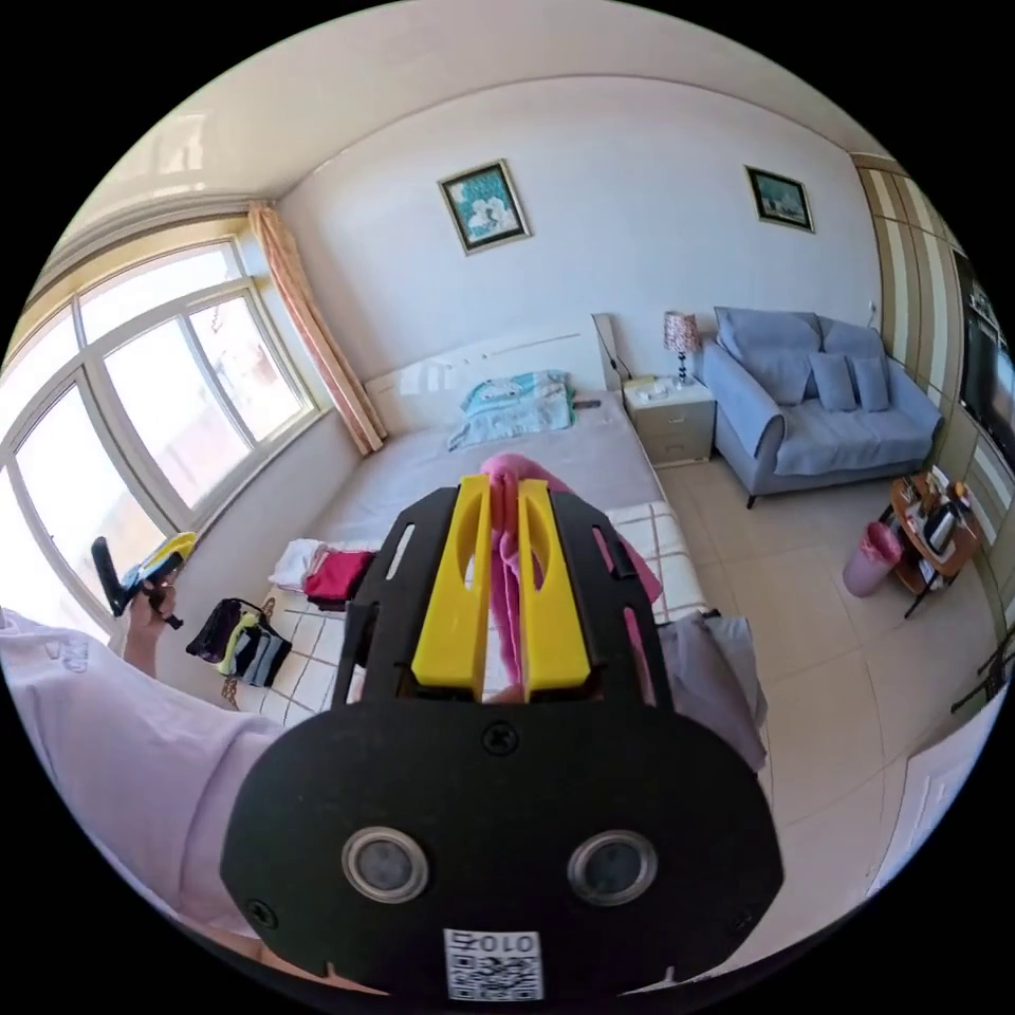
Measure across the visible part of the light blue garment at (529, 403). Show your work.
True span ≈ 73.1 cm
Edges: (465, 416), (572, 395)
Apparent span = √((572 − 465)² + (416 − 395)²) = 109 px
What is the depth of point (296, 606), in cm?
118.4
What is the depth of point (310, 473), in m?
1.88
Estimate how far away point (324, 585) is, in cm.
110.5
